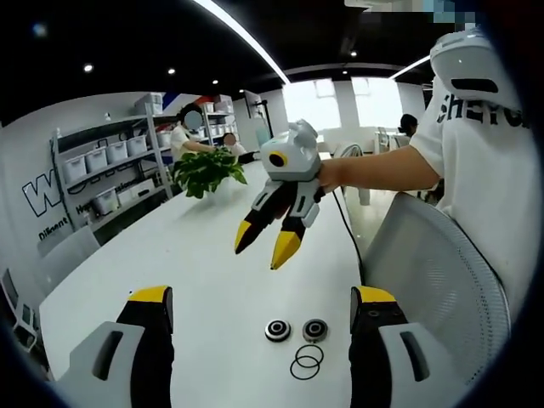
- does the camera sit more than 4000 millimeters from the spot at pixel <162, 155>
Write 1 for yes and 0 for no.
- 0
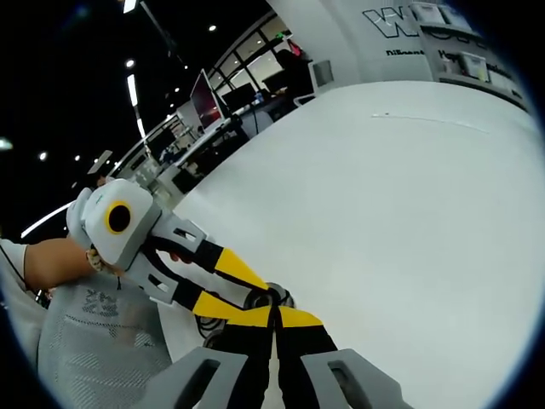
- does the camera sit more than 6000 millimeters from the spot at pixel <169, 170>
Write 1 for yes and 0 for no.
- 0
